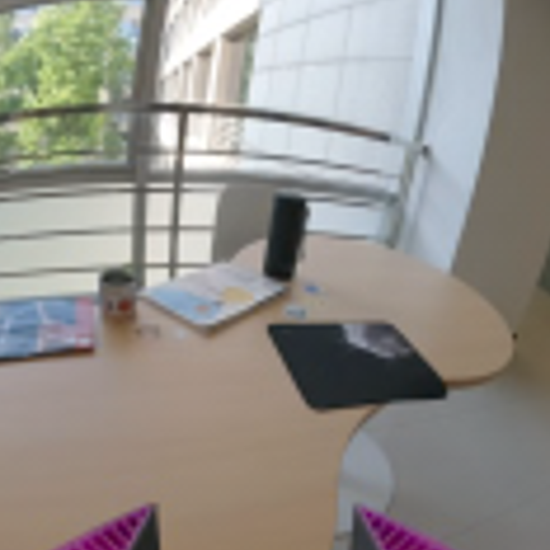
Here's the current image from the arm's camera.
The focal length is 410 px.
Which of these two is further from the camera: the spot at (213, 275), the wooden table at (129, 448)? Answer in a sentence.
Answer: That would be the spot at (213, 275).
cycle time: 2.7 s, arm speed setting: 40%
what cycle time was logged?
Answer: The logged cycle time was 2.7 s.
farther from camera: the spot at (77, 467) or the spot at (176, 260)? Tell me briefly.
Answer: The spot at (176, 260), by depth.
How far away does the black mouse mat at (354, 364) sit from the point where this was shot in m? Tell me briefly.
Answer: 0.73 meters, roughly.
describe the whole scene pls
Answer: A light wood desk with a rounded end stands next to a metal railing, with a green tree and a pale building visible beyond. On the desk are a dark mat with a pale pattern, an upright black object, a cup and a couple of colourful flat printed items. Two magenta gripper fingertips show at the bottom edge.
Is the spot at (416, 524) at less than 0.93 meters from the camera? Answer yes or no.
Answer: no
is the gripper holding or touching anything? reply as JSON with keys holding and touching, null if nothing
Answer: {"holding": null, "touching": null}
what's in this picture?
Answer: A curved light wood desk by a railing and large window, with a dark mat, a tall black object, a cup and some printed items on it.
